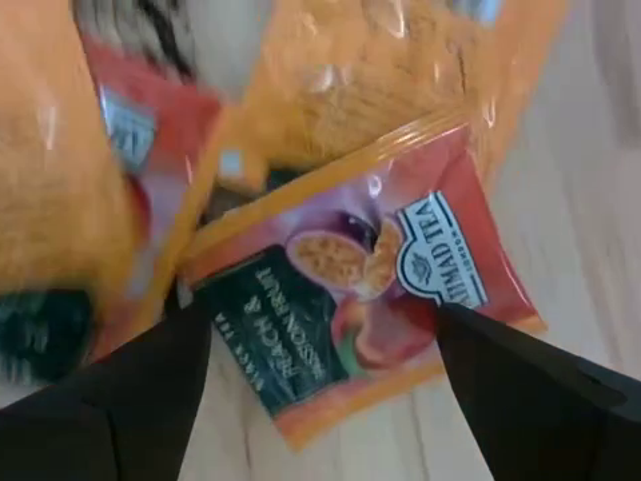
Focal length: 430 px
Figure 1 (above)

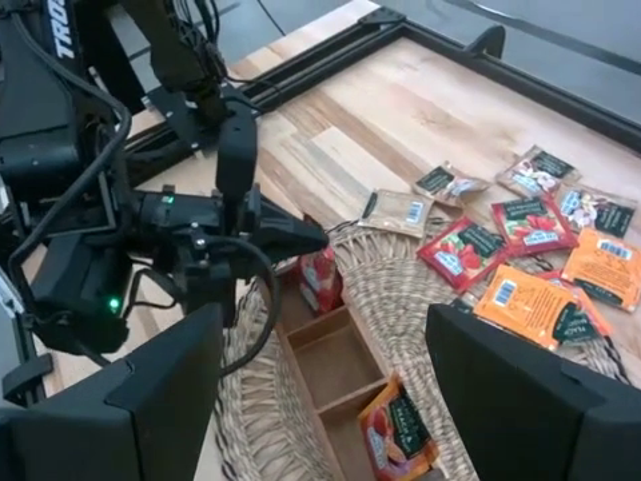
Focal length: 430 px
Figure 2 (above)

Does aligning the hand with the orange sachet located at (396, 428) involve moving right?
Yep.

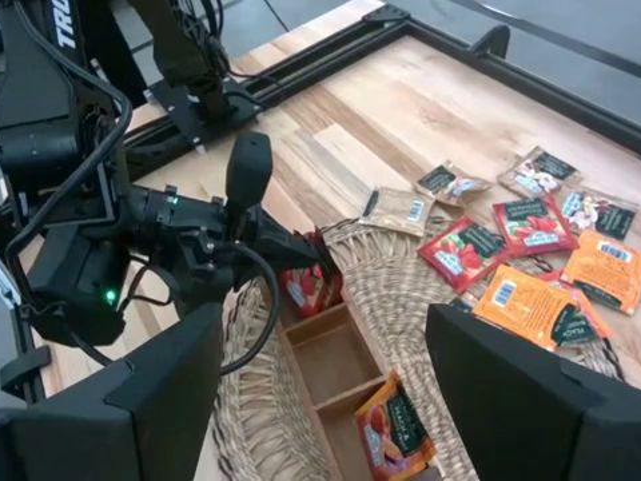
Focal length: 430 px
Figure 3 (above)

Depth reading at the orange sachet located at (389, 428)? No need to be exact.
About 33 cm from the camera.

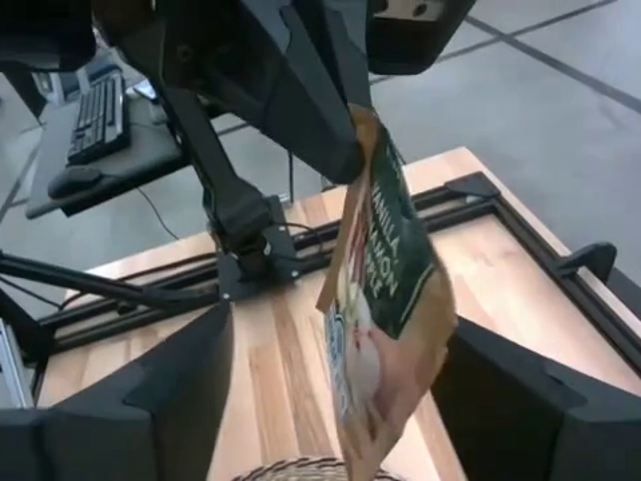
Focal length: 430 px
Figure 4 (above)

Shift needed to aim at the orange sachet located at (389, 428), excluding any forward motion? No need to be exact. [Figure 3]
You'd go 7 cm right and 20 cm down.

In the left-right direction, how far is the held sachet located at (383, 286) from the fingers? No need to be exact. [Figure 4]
Approximately 1 cm right.

